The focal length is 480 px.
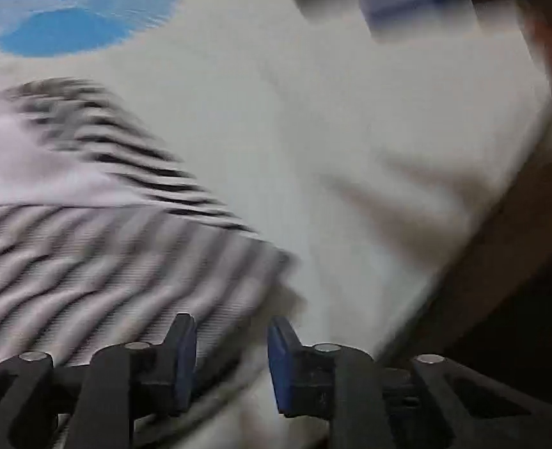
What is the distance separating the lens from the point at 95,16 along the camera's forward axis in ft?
1.68

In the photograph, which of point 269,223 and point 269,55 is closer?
point 269,223

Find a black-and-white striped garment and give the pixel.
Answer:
(44, 258)

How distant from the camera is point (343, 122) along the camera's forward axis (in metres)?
0.41

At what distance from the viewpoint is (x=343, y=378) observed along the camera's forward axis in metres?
0.09

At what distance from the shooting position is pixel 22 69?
0.43m

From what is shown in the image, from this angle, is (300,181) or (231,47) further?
(231,47)

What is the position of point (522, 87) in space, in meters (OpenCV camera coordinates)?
(0.295, -0.158, 0.493)

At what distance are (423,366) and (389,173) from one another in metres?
0.30

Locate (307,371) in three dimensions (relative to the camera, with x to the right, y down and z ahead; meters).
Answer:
(0.007, 0.033, 0.103)

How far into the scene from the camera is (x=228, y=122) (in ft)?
1.30

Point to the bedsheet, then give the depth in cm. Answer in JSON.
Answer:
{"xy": [313, 117], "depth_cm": 41.3}

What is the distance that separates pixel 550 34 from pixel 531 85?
1.362ft

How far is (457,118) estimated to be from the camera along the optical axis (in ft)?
1.44

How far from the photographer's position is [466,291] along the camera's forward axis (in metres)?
0.31

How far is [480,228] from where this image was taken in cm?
34.9

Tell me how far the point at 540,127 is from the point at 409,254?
257mm

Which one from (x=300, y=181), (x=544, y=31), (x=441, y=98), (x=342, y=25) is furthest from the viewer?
(x=342, y=25)

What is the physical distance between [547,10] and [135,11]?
1.660 feet
